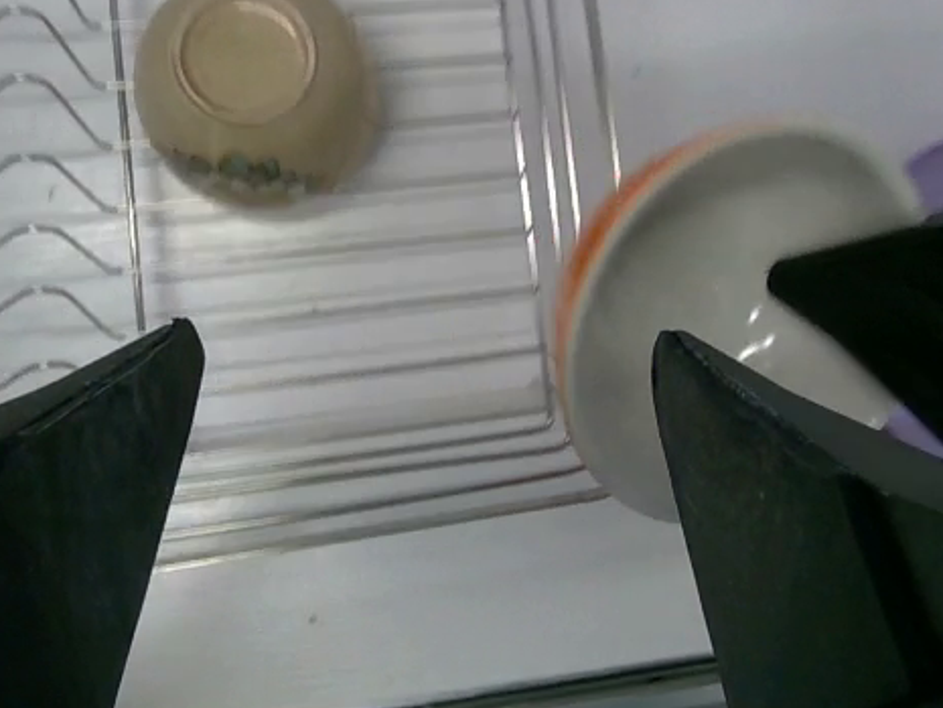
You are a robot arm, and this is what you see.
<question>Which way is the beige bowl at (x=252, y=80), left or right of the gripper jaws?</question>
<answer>left</answer>
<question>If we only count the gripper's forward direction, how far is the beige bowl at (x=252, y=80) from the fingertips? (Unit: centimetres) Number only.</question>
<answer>17.9</answer>
